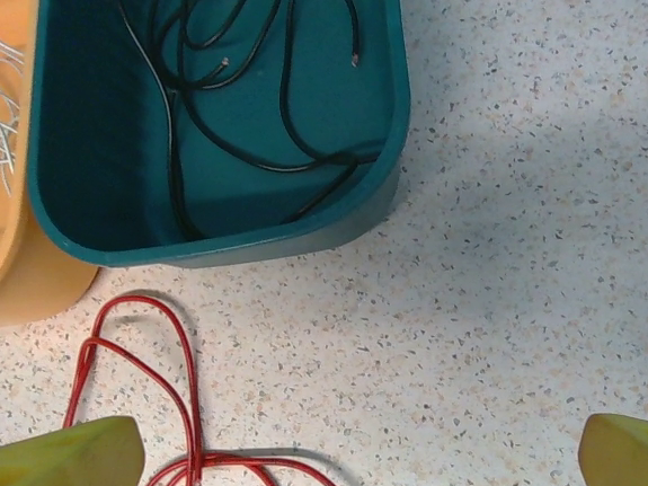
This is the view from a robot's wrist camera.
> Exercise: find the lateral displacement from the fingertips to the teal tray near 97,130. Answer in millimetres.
131 mm left
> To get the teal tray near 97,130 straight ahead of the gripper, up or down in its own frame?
up
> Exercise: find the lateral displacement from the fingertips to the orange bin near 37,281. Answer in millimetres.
148 mm left
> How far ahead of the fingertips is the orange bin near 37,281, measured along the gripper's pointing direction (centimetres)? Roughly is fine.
~11 cm
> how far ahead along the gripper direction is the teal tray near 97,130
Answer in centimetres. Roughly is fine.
~16 cm
